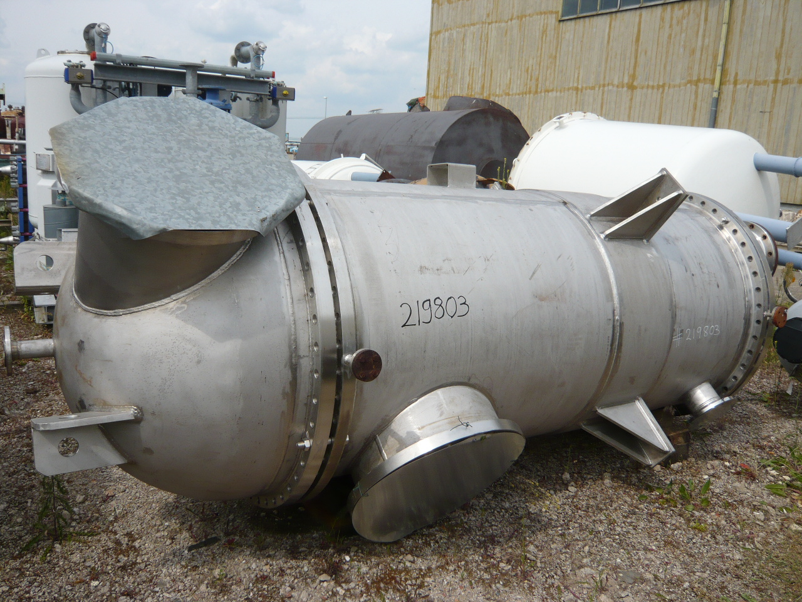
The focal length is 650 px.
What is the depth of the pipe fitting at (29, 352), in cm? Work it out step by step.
Edges: (3, 350), (54, 350)
Real size ≈ 17.2 cm
Size in the image = 54 - 3 = 51 px
Distance from the camera = focal length × real size / size in the image = 650 × 17.2 / 51 = 219.2 cm
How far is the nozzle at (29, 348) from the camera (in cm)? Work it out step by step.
Edges: (3, 350), (54, 350)
Real size ≈ 17.3 cm
Size in the image = 54 - 3 = 51 px
Distance from the camera = focal length × real size / size in the image = 650 × 17.3 / 51 = 220.5 cm
